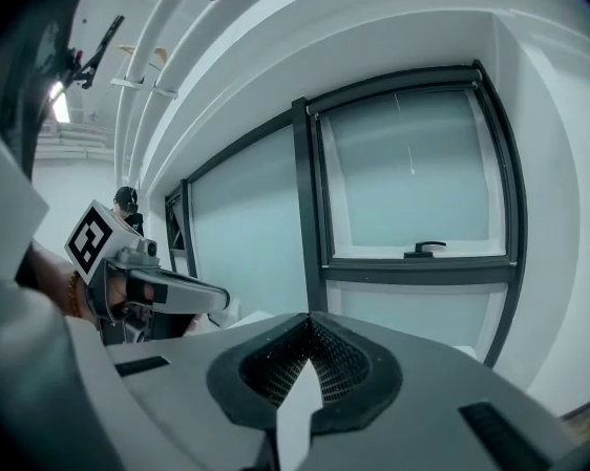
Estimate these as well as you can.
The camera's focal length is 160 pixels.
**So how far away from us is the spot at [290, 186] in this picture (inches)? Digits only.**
34.4

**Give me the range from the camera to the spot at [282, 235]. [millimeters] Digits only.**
941

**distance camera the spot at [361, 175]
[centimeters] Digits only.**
65.6

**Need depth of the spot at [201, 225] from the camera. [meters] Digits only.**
1.622

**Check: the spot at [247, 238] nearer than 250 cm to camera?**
Yes.

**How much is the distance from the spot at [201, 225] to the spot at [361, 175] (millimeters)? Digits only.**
1648

